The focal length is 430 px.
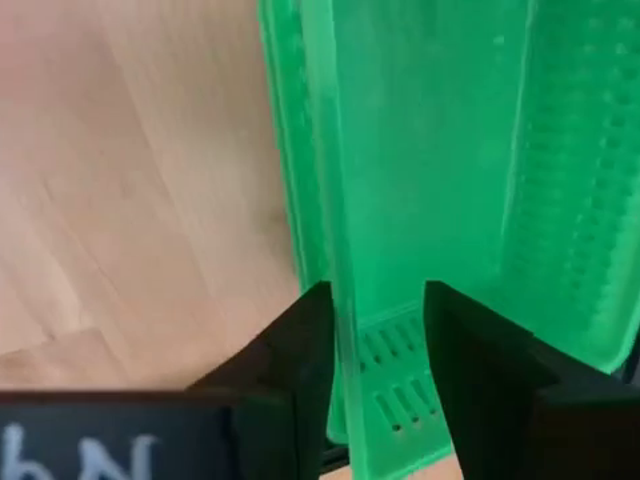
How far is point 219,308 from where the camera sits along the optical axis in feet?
0.66

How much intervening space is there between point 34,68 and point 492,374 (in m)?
0.16

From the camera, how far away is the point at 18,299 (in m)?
0.17

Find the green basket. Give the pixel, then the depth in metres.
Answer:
(480, 159), 0.200 metres

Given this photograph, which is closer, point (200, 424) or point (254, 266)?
point (200, 424)

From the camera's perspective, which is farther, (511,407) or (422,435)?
(422,435)

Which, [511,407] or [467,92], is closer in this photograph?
[511,407]

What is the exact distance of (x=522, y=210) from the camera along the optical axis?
0.705ft

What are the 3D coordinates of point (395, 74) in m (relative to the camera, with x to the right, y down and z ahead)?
(0.030, -0.066, 0.169)

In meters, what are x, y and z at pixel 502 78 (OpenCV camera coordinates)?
(0.080, -0.071, 0.186)

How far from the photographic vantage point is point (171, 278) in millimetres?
187

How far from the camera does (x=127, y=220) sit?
17.0cm

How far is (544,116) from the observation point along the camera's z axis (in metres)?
0.19

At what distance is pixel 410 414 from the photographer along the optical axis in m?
0.18

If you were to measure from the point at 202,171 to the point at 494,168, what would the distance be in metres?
0.14

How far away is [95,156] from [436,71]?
0.14m

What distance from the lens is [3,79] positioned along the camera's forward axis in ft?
0.45

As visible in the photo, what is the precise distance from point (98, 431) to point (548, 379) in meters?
0.06
